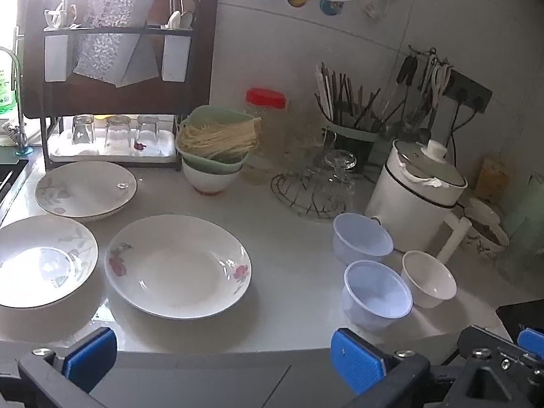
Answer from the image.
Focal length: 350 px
[request] Is the rose-patterned plate near (178, 265) broader than 300 mm? Write 1 for yes and 0 for no.
[reply] 0
[request] in the frame, does the dish rack near (112, 96) sit left or right of the white electric pot near (419, 200)?
[reply] left
[request] In the image, to move the rose-patterned plate near (178, 265) to the white electric pot near (419, 200), is the direction down or up?
[reply] up
